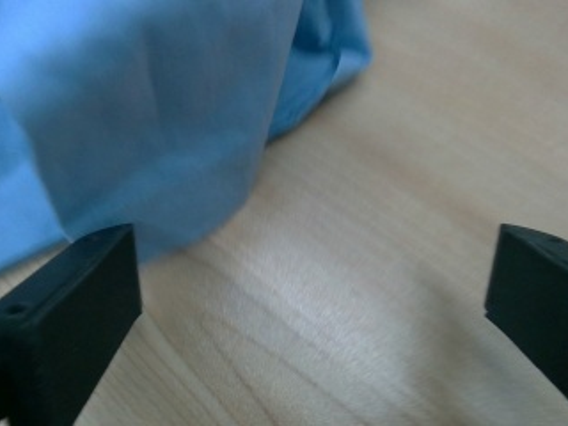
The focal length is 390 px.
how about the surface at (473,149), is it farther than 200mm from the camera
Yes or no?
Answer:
no
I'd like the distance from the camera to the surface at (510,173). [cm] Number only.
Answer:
13.3
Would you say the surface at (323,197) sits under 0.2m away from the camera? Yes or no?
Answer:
yes
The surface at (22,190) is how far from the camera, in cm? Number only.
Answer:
12.3
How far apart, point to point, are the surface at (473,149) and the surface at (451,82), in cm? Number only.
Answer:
3.2
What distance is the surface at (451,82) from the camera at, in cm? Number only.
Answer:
15.1
